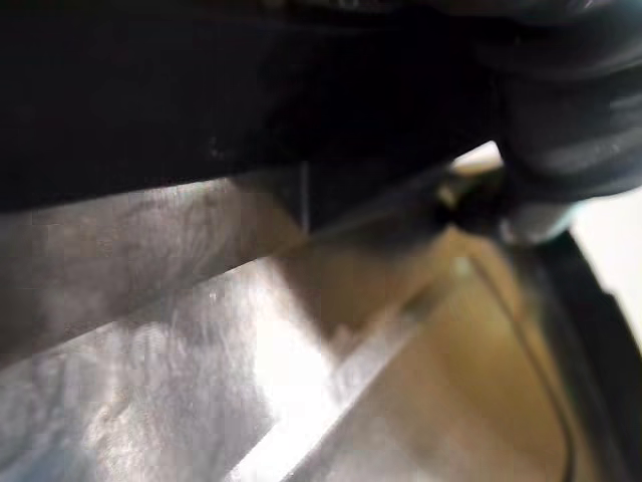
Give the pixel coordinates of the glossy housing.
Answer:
(150,119)

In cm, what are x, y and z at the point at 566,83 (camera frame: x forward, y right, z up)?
(8.4, 6.5, 4.5)

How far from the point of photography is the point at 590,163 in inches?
3.79

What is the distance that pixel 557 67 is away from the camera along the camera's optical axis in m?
0.077

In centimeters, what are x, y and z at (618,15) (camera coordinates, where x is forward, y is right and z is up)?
(6.4, 6.2, 5.0)

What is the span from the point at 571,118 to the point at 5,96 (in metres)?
0.151

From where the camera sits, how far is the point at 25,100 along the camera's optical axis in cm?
7.7

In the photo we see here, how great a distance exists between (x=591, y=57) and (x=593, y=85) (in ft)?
0.041

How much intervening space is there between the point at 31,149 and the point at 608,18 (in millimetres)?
151

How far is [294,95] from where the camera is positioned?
0.098 metres

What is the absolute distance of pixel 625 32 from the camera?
65 millimetres

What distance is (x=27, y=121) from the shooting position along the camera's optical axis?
0.268ft

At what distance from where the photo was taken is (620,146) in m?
0.090

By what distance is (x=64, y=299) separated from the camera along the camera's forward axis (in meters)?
0.131
